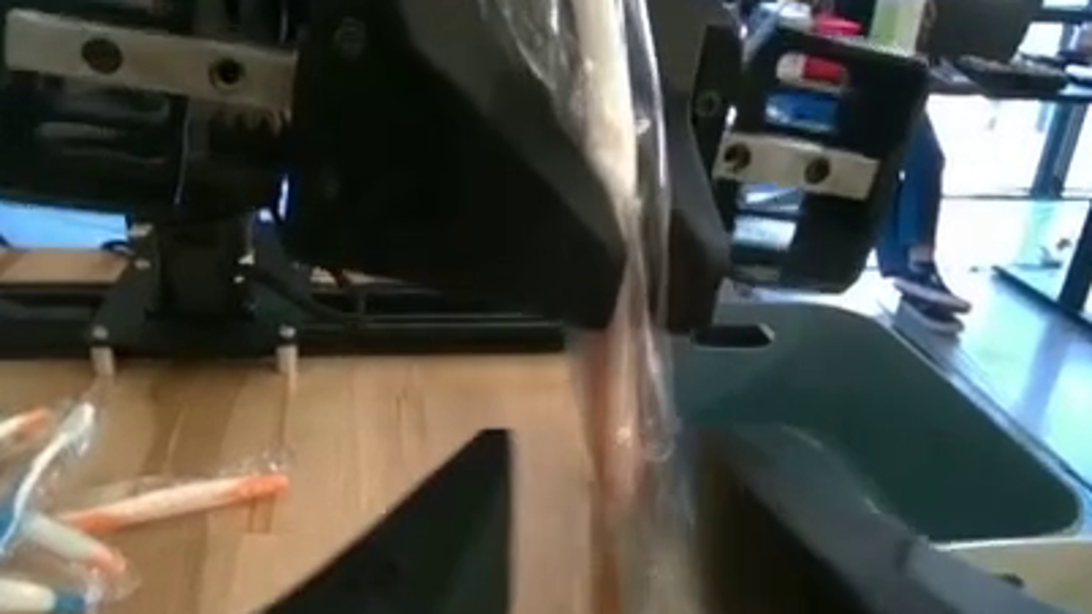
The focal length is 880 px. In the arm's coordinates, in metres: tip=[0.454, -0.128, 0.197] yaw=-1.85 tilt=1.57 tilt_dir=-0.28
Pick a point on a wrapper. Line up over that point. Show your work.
Wrapper: pixel (615, 308)
Spot straight below the gripper: (618, 455)
Error right in the image ~ -0.002 m
Error up in the image ~ 0.000 m
Image right, in the arm's axes = (cos(yaw), sin(yaw)) = (cos(-1.85), sin(-1.85)) = (-0.276, -0.961)
Image up, in the arm's axes = (-sin(yaw), cos(yaw)) = (0.961, -0.276)
Move = error right * image right + error up * image up = -0.002 * (-0.276, -0.961) + 0.000 * (0.961, -0.276) = (0.001, 0.002) m
Goal = tip + move = (0.454, -0.128) + (0.001, 0.002) = (0.455, -0.126) m
Length of the move = sqrt(0.001**2 + 0.002**2) = 0.002 m
Lined up to begin with (within 0.02 m)? 0.002 < 0.02, so yes
